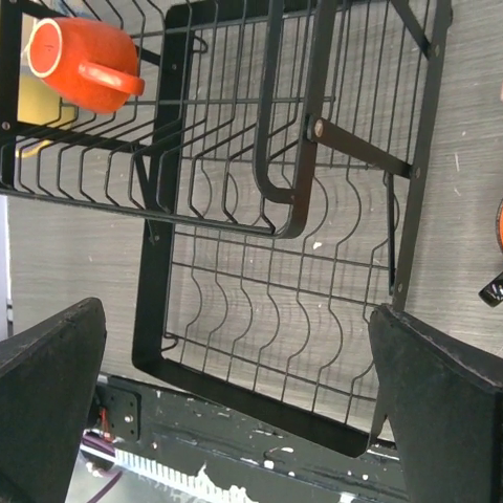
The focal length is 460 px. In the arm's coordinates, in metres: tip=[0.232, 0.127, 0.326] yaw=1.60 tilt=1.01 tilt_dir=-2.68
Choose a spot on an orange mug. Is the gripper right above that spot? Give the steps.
Orange mug: at (82, 51)
Spot straight below the gripper: (432, 275)
Offset right in the picture ≈ -0.171 m
Offset up in the picture ≈ 0.154 m
Picture right, in the arm's axes = (cos(yaw), sin(yaw)) = (cos(1.60), sin(1.60)) = (-0.029, 1.000)
Picture up, in the arm's axes = (-sin(yaw), cos(yaw)) = (-1.000, -0.029)
Move = offset right * picture right + offset up * picture up = -0.171 * (-0.029, 1.000) + 0.154 * (-1.000, -0.029) = (-0.149, -0.175) m
Target = tip + move = (0.232, 0.127) + (-0.149, -0.175) = (0.083, -0.048) m
Distance to move = sqrt((-0.149)^2 + (-0.175)^2) = 0.230 m
Lined up (within 0.02 m)? 0.230 >= 0.02, so no
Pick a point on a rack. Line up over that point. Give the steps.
Rack: at (196, 135)
Spot straight below the gripper: (432, 275)
Offset right in the picture ≈ -0.253 m
Offset up in the picture ≈ 0.158 m
Picture right, in the arm's axes = (cos(yaw), sin(yaw)) = (cos(1.60), sin(1.60)) = (-0.029, 1.000)
Picture up, in the arm's axes = (-sin(yaw), cos(yaw)) = (-1.000, -0.029)
Move = offset right * picture right + offset up * picture up = -0.253 * (-0.029, 1.000) + 0.158 * (-1.000, -0.029) = (-0.151, -0.258) m
Target = tip + move = (0.232, 0.127) + (-0.151, -0.258) = (0.081, -0.131) m
Distance to move = sqrt((-0.151)^2 + (-0.258)^2) = 0.299 m
Lined up to begin with (within 0.02 m)? 0.299 >= 0.02, so no
